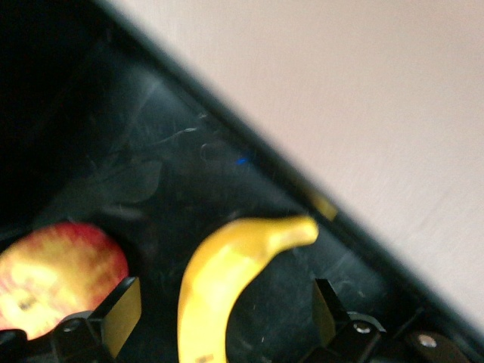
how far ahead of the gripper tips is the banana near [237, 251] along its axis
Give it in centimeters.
1.7 cm
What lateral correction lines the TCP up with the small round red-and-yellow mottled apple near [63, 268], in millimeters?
89 mm to the left
